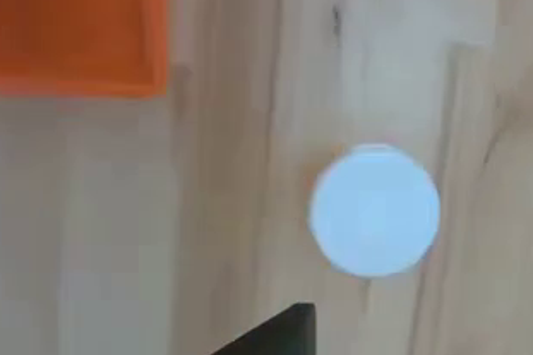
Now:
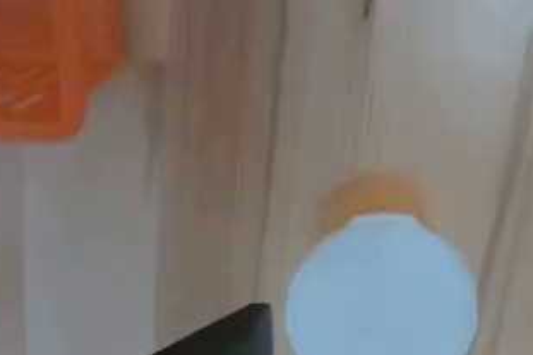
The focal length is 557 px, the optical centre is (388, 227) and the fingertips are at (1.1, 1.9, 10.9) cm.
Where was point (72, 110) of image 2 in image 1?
[159, 73]
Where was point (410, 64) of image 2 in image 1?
[368, 66]
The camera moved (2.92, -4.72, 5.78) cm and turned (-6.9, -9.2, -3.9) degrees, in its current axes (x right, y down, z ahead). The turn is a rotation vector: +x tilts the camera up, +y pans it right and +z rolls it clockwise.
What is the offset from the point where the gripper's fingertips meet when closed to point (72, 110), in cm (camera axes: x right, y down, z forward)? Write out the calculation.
Match in image 1: (159, 73)
Lens distortion: small
Without the rotation = (159, 73) rotated by (6.9, 9.2, 3.9) degrees = (264, -5)
Parallax in x = 264 - 72 = 192 px
Pixels from centre = 264 - 388 = -124 px
Depth = (focal length × move right - pixels from centre × move ahead) / parallax = (557 × 2.92 - (-124) × 5.78) / 192 = (1626.44 - (-716.72)) / 192 = 2343.16 / 192 = 12.2 cm
Right of the camera = (x - centre x) × depth / focal length = (72 - 388) × 12.2 / 557 = -6.9 cm
Down from the camera = (y - centre y) × depth / focal length = (110 - 227) × 12.2 / 557 = -2.6 cm
From the fingertips = (right, down, depth) - fingertips = (-6.9, -2.6, 12.2) - (1.1, 1.9, 10.9) = (-8.0, -4.5, 1.3) cm
Is that point where the fingertips would close? no
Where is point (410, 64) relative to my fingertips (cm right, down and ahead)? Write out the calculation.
Match in image 1: (368, 66)
Lens distortion: small
Without the rotation = (368, 66) rotated by (6.9, 9.2, 3.9) degrees = (473, -10)
Parallax in y = -10 - 64 = -74 px
Pixels from centre = -10 - 227 = -237 px
Depth = (focal length × move down - pixels from centre × move ahead) / parallax = (557 × (-4.72) - (-237) × 5.78) / (-74) = (-2629.04 - (-1369.86)) / (-74) = -1259.18 / (-74) = 17.0 cm
Right of the camera = (x - centre x) × depth / focal length = (410 - 388) × 17.0 / 557 = 0.7 cm
Down from the camera = (y - centre y) × depth / focal length = (64 - 227) × 17.0 / 557 = -5.0 cm
From the fingertips = (right, down, depth) - fingertips = (0.7, -5.0, 17.0) - (1.1, 1.9, 10.9) = (-0.4, -6.9, 6.1) cm
Is that point where the fingertips would close? no
